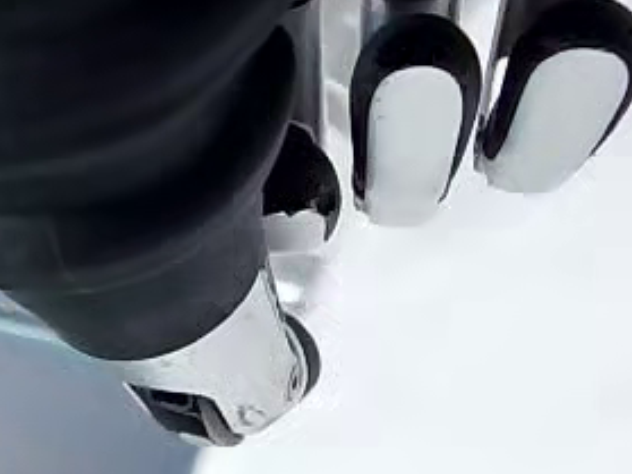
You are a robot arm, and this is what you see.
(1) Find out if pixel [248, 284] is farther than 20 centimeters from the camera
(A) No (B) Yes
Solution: A
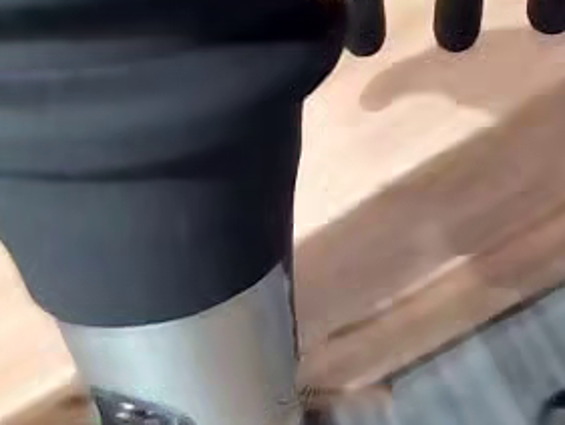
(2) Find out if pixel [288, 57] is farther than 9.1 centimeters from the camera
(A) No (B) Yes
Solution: A
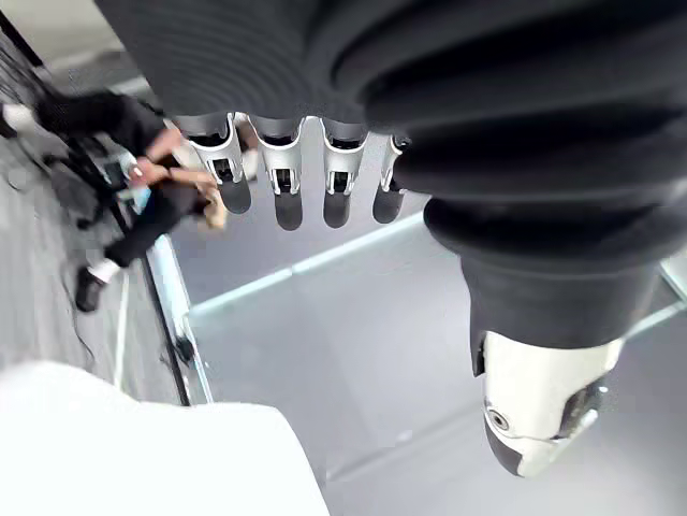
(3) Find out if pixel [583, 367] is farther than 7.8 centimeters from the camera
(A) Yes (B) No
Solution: A
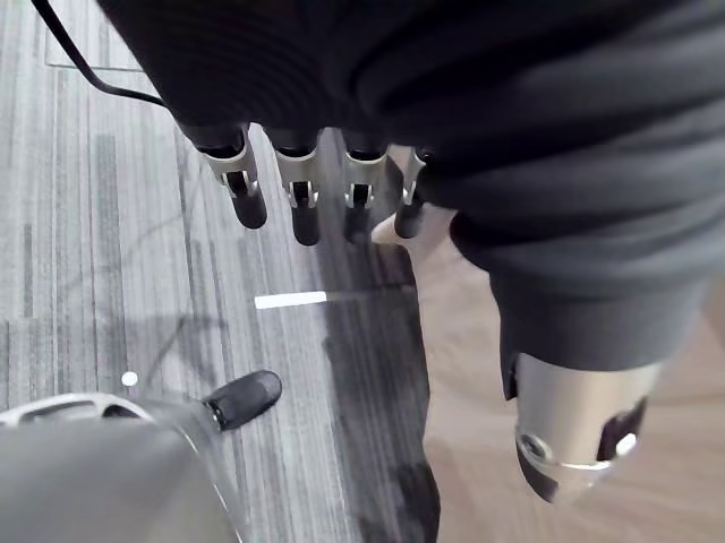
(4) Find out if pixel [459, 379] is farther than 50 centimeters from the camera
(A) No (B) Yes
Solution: A
